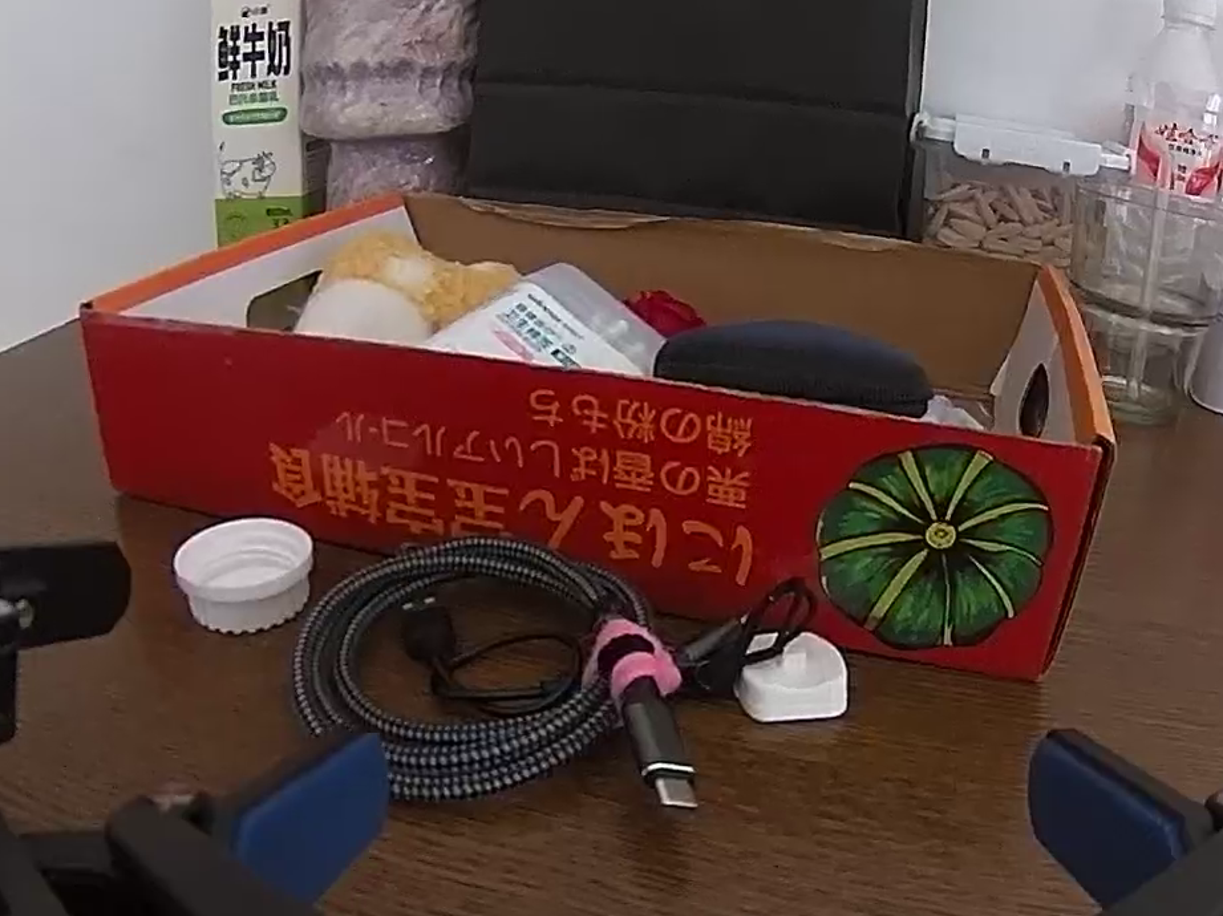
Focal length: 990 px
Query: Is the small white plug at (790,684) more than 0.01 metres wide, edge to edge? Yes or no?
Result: Yes
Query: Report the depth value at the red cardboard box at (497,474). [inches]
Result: It's 10.5 inches away.
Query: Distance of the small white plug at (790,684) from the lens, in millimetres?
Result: Somewhere near 239 millimetres.
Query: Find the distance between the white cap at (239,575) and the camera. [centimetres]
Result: It's about 24.9 centimetres away.
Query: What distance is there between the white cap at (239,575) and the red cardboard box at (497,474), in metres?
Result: Just about 0.078 metres.
